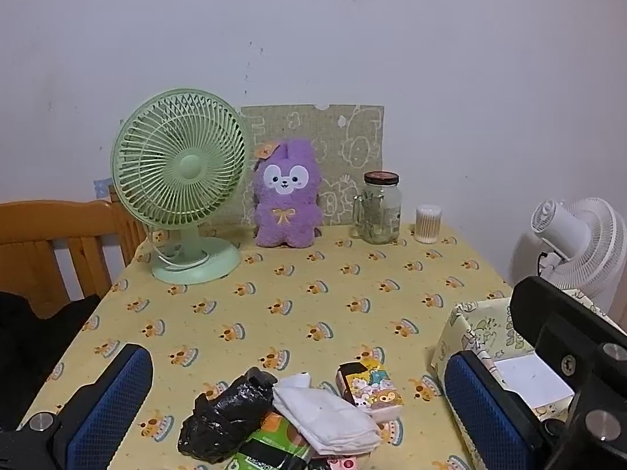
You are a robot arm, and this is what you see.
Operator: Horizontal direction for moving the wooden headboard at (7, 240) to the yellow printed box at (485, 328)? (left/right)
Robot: Right.
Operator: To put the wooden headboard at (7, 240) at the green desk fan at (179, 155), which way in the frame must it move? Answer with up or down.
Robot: Up.
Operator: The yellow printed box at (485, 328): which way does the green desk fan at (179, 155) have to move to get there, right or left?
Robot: Right.
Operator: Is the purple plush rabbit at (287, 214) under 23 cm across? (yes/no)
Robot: Yes.
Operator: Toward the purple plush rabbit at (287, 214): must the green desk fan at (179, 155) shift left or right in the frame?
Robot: Right.
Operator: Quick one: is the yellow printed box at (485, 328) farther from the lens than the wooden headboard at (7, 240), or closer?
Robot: Closer.
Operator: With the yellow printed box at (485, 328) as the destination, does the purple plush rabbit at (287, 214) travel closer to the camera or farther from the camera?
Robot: Closer.
